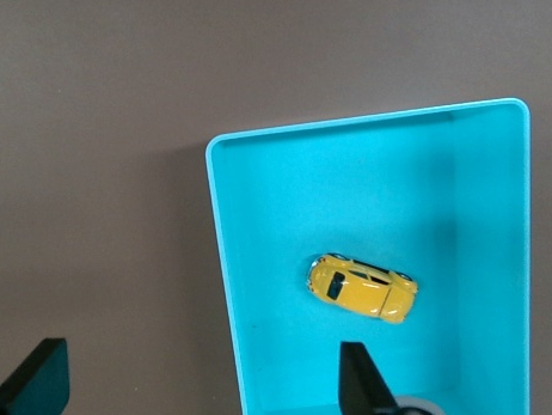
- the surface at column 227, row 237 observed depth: 0.451m.
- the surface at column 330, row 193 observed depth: 0.452m.
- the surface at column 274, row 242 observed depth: 0.460m.
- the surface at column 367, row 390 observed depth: 0.123m.
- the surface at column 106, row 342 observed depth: 0.469m.
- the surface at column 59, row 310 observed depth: 0.455m.
